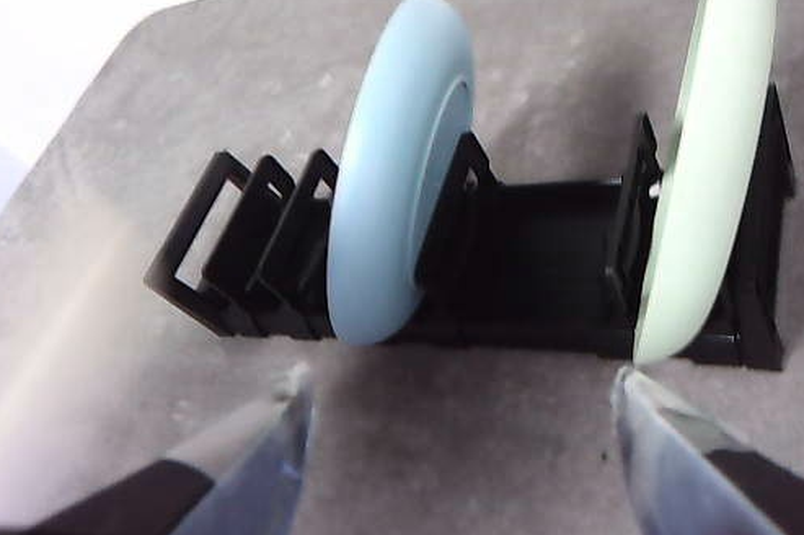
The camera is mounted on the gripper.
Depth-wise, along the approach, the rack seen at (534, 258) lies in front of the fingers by 31.3 centimetres.
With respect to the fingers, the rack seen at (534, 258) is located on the right.
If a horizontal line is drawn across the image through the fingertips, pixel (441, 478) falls below it.
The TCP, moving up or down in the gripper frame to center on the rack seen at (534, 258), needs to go 10.0 centimetres down.
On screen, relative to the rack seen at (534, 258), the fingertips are lower.
